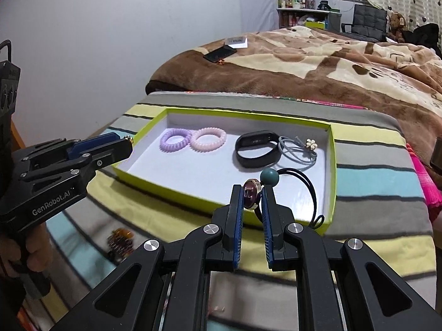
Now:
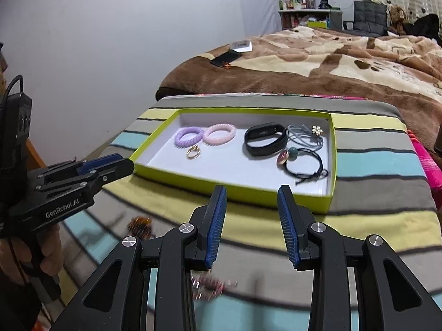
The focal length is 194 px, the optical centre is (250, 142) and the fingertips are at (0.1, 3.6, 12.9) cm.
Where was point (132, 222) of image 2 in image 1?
[112, 235]
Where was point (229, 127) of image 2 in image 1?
[219, 131]
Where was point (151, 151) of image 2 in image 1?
[135, 154]
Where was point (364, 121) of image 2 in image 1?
[364, 133]
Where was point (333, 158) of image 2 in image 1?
[333, 174]
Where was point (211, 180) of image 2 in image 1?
[196, 194]
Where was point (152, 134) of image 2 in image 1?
[138, 133]
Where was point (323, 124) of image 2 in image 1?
[321, 136]
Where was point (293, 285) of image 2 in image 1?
[285, 312]
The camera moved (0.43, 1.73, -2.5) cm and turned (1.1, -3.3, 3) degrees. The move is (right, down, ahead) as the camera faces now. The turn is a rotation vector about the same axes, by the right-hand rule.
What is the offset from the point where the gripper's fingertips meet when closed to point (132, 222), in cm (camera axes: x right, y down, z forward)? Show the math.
Match in image 1: (112, 235)
Lens distortion: too large to triangulate
Depth by eye ≈ 18.4 cm
Right of the camera ≈ -14.0 cm
Down from the camera ≈ 9.4 cm
From the fingertips = (right, down, depth) - fingertips = (-14.0, 9.4, 18.4) - (0.1, 3.6, 12.9) = (-14.1, 5.8, 5.5) cm
Between the fingers? no
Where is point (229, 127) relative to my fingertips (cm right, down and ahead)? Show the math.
Match in image 1: (219, 131)
Lens distortion: small
Without the rotation = (219, 131) rotated by (-1.1, 3.3, -3) degrees = (230, 136)
Disparity in y = 136 - 127 = 9 px, too small to triangulate
Depth by eye ≈ 32.4 cm
Right of the camera = (x - centre x) × depth / focal length = (229 - 250) × 32.4 / 194 = -3.5 cm
Down from the camera = (y - centre y) × depth / focal length = (127 - 142) × 32.4 / 194 = -2.5 cm
From the fingertips = (right, down, depth) - fingertips = (-3.5, -2.5, 32.4) - (0.1, 3.6, 12.9) = (-3.6, -6.1, 19.5) cm
Between the fingers? no
